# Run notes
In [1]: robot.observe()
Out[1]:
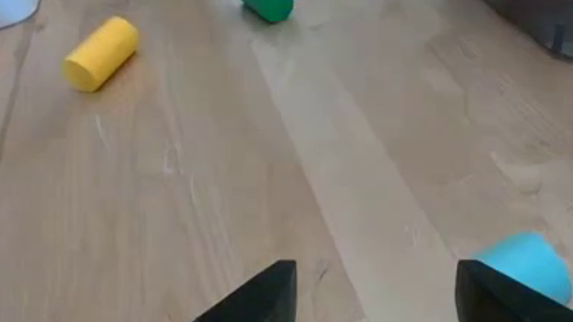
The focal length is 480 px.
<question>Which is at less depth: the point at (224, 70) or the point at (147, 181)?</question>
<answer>The point at (147, 181).</answer>
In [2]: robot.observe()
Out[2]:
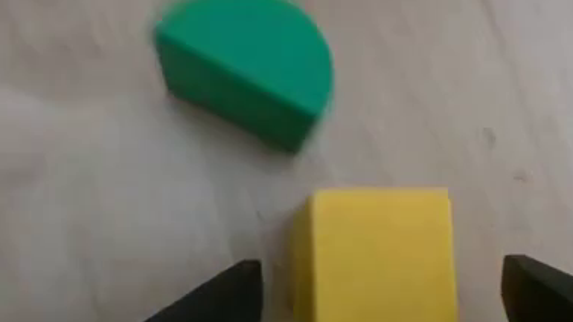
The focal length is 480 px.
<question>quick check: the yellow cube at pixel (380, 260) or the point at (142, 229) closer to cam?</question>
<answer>The yellow cube at pixel (380, 260).</answer>
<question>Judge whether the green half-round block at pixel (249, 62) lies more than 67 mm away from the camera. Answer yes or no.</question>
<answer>Yes.</answer>
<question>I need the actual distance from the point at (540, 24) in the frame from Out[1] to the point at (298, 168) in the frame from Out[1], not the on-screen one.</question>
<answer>181 mm.</answer>
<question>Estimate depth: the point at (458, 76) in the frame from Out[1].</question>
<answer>303 mm.</answer>
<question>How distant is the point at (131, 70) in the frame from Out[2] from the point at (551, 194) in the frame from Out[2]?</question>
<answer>122 mm.</answer>
